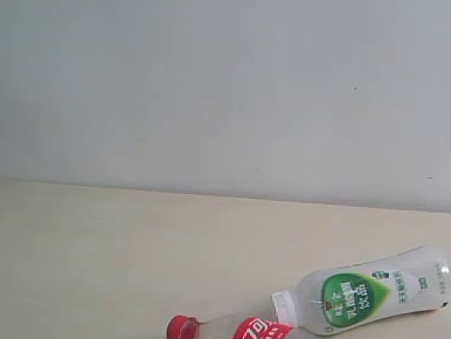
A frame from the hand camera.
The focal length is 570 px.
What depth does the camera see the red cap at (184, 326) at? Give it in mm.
560 mm.
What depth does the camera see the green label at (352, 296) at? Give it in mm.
548 mm.
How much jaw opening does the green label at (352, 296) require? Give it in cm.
6 cm.
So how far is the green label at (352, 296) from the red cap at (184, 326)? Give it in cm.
17 cm.
